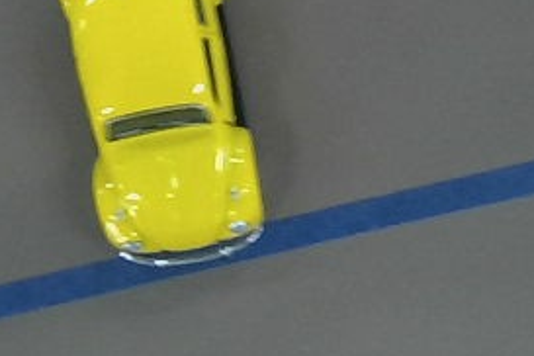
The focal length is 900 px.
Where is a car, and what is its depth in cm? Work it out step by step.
Position in the image: (177, 192)
Endpoints: (82, 87), (229, 62)
Span in the image = sqrt((229 - 82)^2 + (87 - 62)^2) = 149 px
Physical span: about 4.3 cm
Depth = focal length * physical span / span in the image = 900 * 4.3 / 149 = 26.0 cm
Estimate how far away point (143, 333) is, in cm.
27.0
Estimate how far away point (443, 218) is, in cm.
26.6
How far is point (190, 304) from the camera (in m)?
0.27
